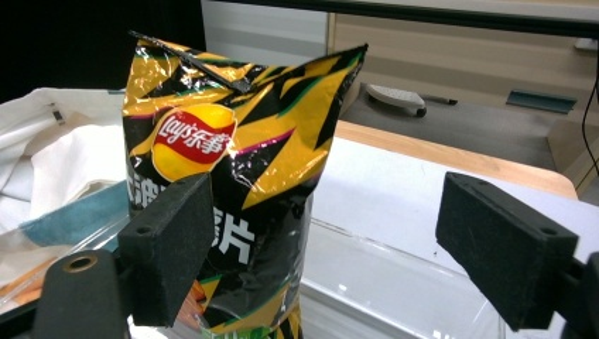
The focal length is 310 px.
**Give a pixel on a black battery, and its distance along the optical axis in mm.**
Black battery not found.

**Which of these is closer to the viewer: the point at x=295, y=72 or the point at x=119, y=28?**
point at x=295, y=72

